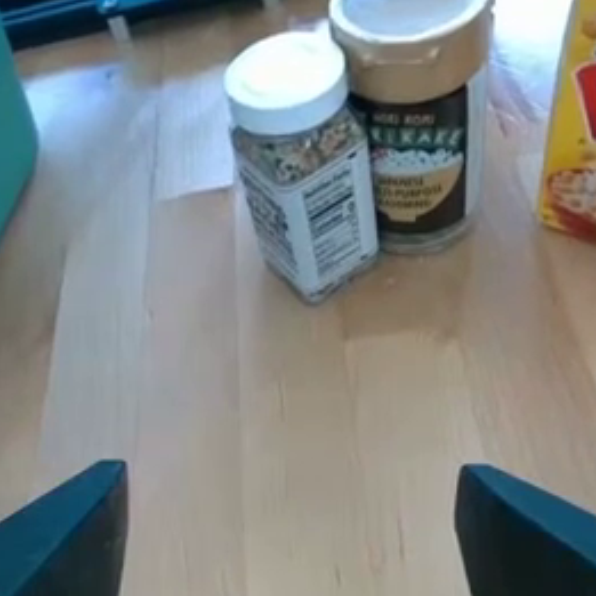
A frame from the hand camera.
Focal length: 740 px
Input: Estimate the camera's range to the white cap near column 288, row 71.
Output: 26.9 cm
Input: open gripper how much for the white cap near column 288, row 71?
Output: 4.4 cm
